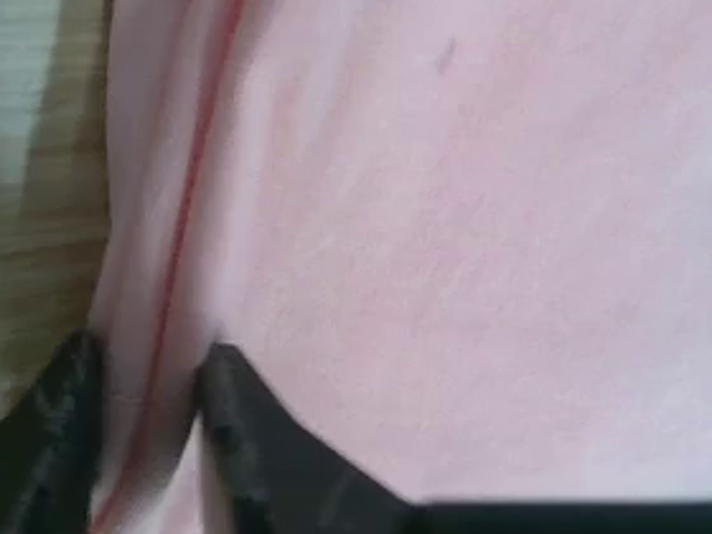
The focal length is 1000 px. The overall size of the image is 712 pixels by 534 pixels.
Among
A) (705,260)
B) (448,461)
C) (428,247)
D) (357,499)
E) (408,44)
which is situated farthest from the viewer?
(705,260)

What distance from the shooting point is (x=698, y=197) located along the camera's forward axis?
220 millimetres

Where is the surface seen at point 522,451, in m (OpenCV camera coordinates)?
(0.034, 0.039, 0.220)

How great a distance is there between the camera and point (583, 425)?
0.756 feet

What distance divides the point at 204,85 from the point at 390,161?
0.133 feet

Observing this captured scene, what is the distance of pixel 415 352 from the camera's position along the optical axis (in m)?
0.19

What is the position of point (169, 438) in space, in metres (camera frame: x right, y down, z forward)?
(-0.028, 0.026, 0.150)

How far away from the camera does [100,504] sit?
5.98 inches

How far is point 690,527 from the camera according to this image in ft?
0.12

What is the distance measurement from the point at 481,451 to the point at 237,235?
89mm

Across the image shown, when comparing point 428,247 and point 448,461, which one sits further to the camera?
point 448,461

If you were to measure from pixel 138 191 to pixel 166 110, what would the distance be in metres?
0.01

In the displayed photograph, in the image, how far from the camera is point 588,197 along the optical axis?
0.20 metres

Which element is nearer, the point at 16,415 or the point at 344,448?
the point at 16,415

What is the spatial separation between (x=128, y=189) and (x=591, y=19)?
3.49 inches

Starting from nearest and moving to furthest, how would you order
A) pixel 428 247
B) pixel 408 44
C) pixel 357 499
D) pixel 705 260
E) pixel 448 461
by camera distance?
pixel 357 499
pixel 408 44
pixel 428 247
pixel 448 461
pixel 705 260

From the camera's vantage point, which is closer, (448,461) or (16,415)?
(16,415)

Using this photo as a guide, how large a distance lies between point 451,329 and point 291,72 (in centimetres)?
6.8

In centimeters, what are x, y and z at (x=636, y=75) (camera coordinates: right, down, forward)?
(5.1, -3.5, 19.3)

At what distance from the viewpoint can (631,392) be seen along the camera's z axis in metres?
0.24

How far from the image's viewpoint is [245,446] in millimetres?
100

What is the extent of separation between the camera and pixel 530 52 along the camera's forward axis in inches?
6.87

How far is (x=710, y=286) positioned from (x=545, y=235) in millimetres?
59
